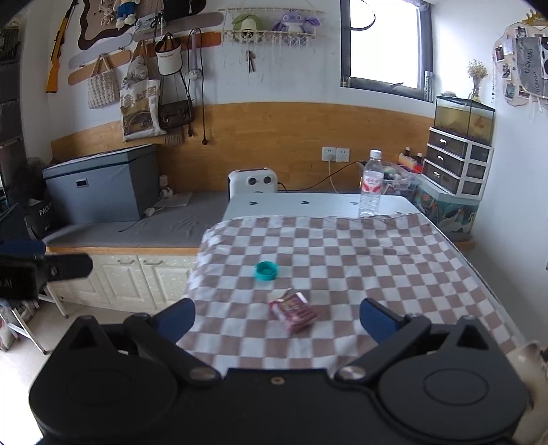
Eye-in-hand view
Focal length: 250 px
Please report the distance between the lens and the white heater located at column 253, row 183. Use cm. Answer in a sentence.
Seen from the camera, the white heater located at column 253, row 183 lies at a depth of 113.3 cm.

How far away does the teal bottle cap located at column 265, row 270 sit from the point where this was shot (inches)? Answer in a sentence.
Relative to the camera, the teal bottle cap located at column 265, row 270 sits at a depth of 21.5 in.

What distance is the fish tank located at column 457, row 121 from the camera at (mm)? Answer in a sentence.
The estimated depth of the fish tank located at column 457, row 121 from the camera is 925 mm.

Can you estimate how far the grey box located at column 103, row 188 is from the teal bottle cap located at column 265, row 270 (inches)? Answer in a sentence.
The direct distance between the teal bottle cap located at column 265, row 270 and the grey box located at column 103, row 188 works out to 44.3 in.

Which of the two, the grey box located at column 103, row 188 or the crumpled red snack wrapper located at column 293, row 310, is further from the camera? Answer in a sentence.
Between the grey box located at column 103, row 188 and the crumpled red snack wrapper located at column 293, row 310, the one lying at greater depth is the grey box.

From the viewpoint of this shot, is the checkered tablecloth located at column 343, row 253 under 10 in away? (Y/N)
N

